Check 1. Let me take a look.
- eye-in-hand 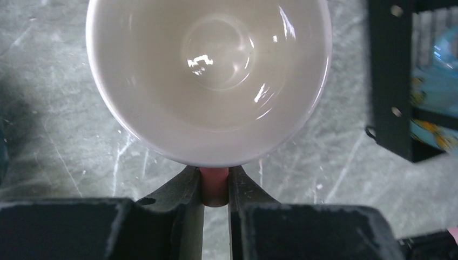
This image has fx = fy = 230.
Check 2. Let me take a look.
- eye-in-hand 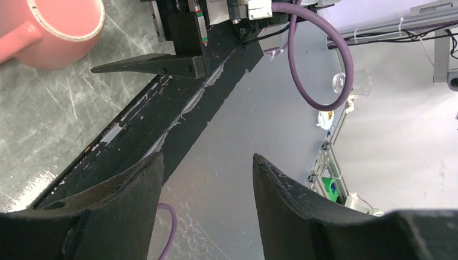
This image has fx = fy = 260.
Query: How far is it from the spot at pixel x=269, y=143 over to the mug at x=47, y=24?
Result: 48.1 cm.
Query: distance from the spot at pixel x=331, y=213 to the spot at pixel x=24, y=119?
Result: 31.6 cm.
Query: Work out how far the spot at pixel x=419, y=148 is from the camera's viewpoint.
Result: 122.7 cm.
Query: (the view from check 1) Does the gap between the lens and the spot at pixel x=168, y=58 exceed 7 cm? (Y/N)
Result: Y.
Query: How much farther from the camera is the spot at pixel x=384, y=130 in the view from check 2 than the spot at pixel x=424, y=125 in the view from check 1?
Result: 95.6 cm.
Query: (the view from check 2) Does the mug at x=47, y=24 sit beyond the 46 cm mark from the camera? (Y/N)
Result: N.
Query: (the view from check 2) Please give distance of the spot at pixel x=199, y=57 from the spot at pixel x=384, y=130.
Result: 118.1 cm.
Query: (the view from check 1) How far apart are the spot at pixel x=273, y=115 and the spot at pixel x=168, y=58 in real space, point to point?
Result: 5.5 cm.
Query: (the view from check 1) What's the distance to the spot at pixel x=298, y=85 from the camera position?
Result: 9.2 cm.
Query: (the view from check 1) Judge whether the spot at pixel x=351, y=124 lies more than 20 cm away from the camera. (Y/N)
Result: Y.
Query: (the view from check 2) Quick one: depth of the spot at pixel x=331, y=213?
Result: 7.0 cm.
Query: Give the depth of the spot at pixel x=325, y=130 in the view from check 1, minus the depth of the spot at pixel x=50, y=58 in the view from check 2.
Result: 6.1 cm.
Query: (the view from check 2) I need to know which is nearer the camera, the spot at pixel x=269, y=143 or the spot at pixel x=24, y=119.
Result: The spot at pixel x=24, y=119.
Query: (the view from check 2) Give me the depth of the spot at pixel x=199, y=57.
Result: 25.1 cm.
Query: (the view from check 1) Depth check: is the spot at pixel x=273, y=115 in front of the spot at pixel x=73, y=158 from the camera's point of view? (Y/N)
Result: Y.
